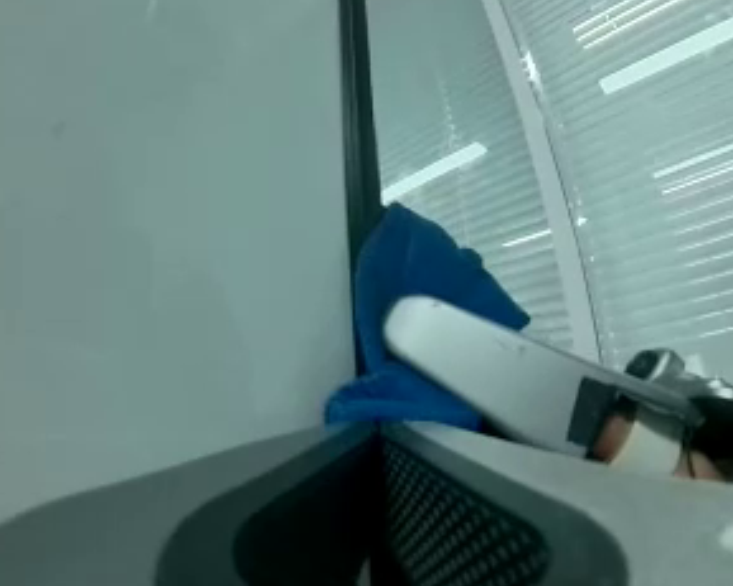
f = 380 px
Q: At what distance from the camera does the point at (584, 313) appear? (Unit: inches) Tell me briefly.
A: The point at (584, 313) sits 19.3 inches from the camera.
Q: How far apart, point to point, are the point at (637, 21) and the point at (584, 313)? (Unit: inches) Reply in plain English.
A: Straight-line distance, the point at (637, 21) to the point at (584, 313): 18.7 inches.
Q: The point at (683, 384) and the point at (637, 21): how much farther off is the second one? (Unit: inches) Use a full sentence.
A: The depth of the point at (637, 21) minus the depth of the point at (683, 384) comes out to 12.6 inches.
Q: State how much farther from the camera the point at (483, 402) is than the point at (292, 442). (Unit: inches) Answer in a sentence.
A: The front-to-back separation from the point at (292, 442) back to the point at (483, 402) is 0.8 inches.
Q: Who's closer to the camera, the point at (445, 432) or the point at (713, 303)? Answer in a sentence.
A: Between the point at (445, 432) and the point at (713, 303), the one more in the foreground is the point at (445, 432).
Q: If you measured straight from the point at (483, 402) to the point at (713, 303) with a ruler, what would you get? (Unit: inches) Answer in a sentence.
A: Between the point at (483, 402) and the point at (713, 303), the distance is 18.4 inches.
